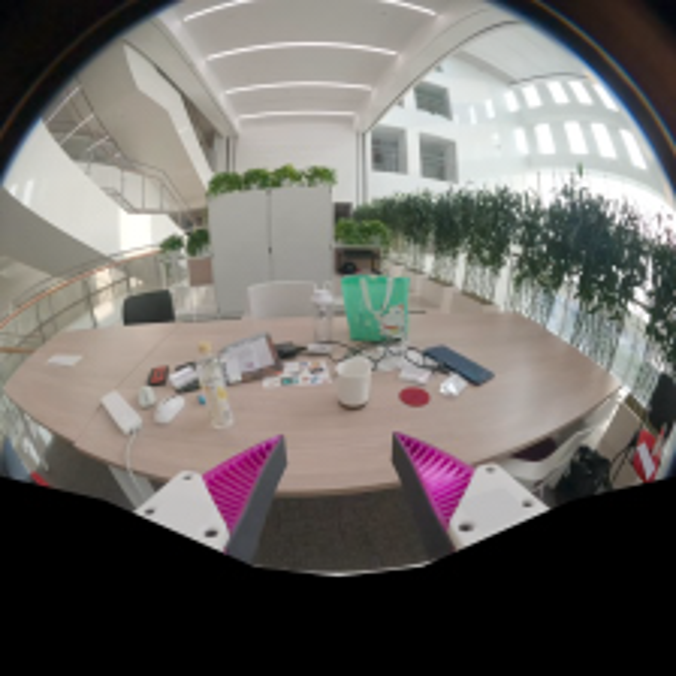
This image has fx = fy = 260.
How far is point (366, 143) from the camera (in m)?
6.97
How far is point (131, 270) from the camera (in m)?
3.77
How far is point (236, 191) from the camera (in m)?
2.82
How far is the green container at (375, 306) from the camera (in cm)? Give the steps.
True size ≈ 23.3 cm
Edges: (345, 309), (405, 309)
Size in the image = 405 - 345 = 60 px
Distance from the camera = focal length · true size / size in the image = 260 · 23.3 / 60 = 101.0 cm
